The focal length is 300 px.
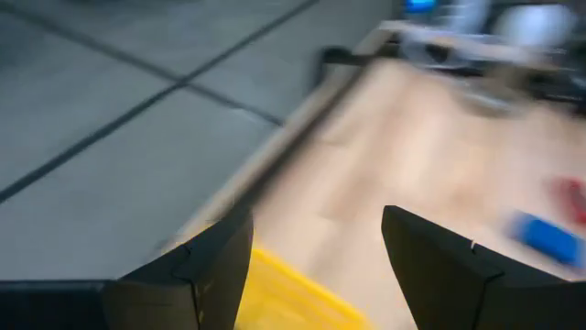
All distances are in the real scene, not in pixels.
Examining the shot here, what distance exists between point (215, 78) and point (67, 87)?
41.69 inches

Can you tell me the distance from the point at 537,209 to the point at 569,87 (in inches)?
11.21

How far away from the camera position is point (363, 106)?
19.22 inches

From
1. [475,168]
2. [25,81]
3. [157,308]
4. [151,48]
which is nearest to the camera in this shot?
[157,308]

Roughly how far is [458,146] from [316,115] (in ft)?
0.694

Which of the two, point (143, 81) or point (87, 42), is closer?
point (143, 81)

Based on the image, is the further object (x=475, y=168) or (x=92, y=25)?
(x=92, y=25)

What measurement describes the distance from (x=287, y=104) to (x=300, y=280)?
185.5 cm

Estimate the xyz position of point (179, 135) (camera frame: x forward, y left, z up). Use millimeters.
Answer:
(1814, 706, 198)

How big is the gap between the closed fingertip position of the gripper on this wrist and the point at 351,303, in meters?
0.206

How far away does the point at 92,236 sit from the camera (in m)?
1.348

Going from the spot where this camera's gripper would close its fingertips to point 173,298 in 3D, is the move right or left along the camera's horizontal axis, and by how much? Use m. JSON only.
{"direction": "left", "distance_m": 0.031}

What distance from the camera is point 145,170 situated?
5.315 ft

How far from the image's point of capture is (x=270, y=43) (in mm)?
2599

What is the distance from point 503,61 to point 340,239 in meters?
0.397

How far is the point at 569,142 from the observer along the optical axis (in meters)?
0.437

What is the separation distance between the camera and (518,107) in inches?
19.30

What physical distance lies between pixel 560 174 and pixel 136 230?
1.495 metres

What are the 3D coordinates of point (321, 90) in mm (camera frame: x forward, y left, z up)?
(497, -45, 129)

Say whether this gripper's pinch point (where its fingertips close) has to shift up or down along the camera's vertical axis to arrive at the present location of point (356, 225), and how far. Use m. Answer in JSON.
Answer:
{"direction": "down", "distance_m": 0.046}

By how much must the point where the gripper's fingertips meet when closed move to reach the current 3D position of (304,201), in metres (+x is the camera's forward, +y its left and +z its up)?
(0.248, -0.001, -0.021)

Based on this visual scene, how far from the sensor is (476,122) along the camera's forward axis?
1.528 feet

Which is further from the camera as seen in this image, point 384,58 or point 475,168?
point 384,58

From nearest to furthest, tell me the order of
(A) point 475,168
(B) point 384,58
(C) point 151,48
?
(A) point 475,168 → (B) point 384,58 → (C) point 151,48

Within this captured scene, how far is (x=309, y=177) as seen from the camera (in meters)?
0.382

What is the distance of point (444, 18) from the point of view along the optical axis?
0.582 metres

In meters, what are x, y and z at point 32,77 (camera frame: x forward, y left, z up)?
(2.177, 1.950, 0.669)
